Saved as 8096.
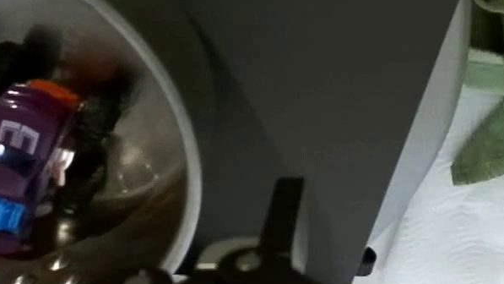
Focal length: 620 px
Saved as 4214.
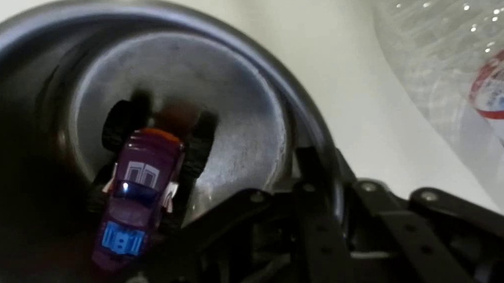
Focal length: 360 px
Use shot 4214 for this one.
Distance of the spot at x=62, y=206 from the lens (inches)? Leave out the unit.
7.3
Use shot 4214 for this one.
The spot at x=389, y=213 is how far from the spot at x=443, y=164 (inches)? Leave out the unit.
5.3
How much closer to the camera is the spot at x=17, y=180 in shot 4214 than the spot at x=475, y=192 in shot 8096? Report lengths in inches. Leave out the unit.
13.6
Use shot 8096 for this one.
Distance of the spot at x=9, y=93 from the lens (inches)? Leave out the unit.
10.1
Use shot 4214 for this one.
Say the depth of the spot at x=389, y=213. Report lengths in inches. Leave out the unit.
4.1
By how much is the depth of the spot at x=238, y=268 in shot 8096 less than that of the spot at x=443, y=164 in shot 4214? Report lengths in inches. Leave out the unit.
4.0
